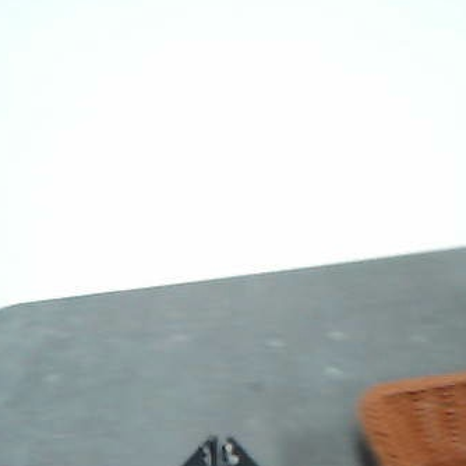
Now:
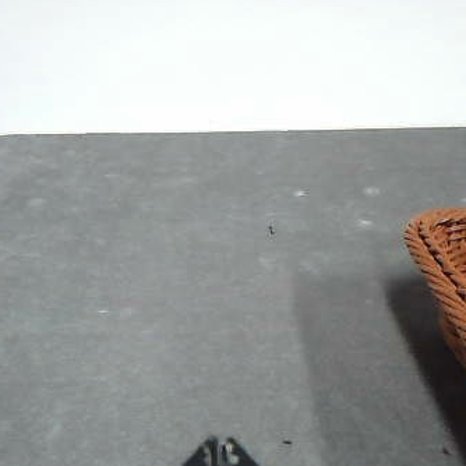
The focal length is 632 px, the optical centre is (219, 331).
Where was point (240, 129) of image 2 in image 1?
[220, 276]
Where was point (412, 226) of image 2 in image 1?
[361, 402]
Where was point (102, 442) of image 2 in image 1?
out of view
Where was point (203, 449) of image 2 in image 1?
on the gripper
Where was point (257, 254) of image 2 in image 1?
[244, 414]
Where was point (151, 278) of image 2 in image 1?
[157, 450]
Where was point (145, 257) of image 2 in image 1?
[150, 428]
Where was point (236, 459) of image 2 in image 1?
on the gripper
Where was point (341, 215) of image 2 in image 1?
[311, 364]
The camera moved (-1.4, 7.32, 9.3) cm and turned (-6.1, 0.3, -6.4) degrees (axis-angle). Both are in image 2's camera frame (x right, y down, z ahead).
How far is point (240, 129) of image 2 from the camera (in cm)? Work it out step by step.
Same point in image 1: (220, 276)
Lens distortion: small
Without the rotation = (220, 276) rotated by (6.1, -0.3, 6.4) degrees = (227, 208)
Shift in y = 208 - 129 = 79 px
Pixels from centre = 208 - 331 = -123 px
Depth = (focal length * move down - pixels from centre * move ahead) / shift = (632 * 7.32 - (-123) * 9.3) / 79 = (4626.24 - (-1143.9)) / 79 = 5770.14 / 79 = 73.0 cm
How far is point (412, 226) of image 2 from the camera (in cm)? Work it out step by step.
Same point in image 1: (361, 402)
Lens distortion: small
Without the rotation = (361, 402) rotated by (6.1, -0.3, 6.4) degrees = (351, 350)
Shift in y = 350 - 226 = 124 px
Pixels from centre = 350 - 331 = 19 px
Depth = (focal length * move down - pixels from centre * move ahead) / shift = (632 * 7.32 - 19 * 9.3) / 124 = (4626.24 - 176.7) / 124 = 4449.54 / 124 = 35.9 cm
